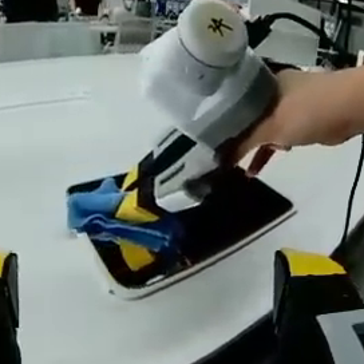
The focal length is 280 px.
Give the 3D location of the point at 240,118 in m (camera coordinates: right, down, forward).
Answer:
(0.035, -0.036, 0.162)

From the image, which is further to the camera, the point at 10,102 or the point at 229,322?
the point at 10,102

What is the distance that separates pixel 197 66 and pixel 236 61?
2.1 centimetres

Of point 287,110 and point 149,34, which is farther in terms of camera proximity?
point 149,34

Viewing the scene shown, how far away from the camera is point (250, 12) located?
1115 millimetres

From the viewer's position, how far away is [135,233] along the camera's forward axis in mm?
252

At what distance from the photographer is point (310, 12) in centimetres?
136.0

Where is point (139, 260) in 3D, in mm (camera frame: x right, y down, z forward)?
(-35, 70, 242)

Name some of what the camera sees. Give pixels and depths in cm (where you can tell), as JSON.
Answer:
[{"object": "blue cleaning cloth", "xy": [105, 213], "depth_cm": 25.7}, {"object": "dark rectangular mirror", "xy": [224, 220]}, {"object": "cable", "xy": [351, 197]}]

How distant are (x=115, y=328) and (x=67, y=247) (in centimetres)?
9.4

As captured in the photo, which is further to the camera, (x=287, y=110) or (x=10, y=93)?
(x=10, y=93)

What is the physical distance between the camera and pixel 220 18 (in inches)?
4.89

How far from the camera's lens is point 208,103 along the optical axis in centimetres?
15.5

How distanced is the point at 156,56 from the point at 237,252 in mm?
197

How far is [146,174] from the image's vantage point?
244mm

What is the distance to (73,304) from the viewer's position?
195 millimetres

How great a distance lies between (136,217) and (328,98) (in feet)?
0.591

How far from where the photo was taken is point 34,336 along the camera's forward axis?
0.162 meters
